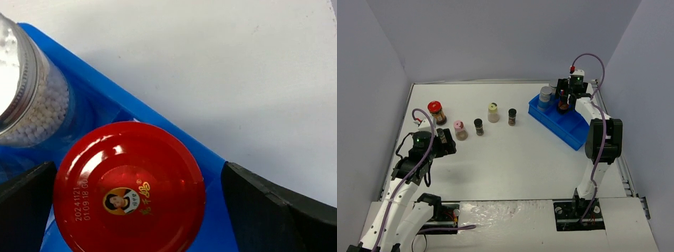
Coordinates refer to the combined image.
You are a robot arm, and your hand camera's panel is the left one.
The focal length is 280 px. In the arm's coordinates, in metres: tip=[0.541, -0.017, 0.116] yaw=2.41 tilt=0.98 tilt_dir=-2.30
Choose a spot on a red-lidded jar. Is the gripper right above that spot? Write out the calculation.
Red-lidded jar: at (129, 197)
Where the gripper would land: (137, 167)
Error right in the picture ≈ -0.002 m
Error up in the picture ≈ -0.013 m
Picture right, in the arm's axes = (cos(yaw), sin(yaw)) = (cos(2.41), sin(2.41)) = (-0.744, 0.668)
Picture up, in the arm's axes = (-sin(yaw), cos(yaw)) = (-0.668, -0.744)
Move = error right × picture right + error up × picture up = -0.002 × (-0.744, 0.668) + (-0.013) × (-0.668, -0.744) = (0.010, 0.008) m
New position = tip + move = (0.541, -0.017) + (0.010, 0.008) = (0.551, -0.009) m
Length of the move = √(0.010² + 0.008²) = 0.013 m
Lined up (within 0.02 m)? 0.013 < 0.02, so yes
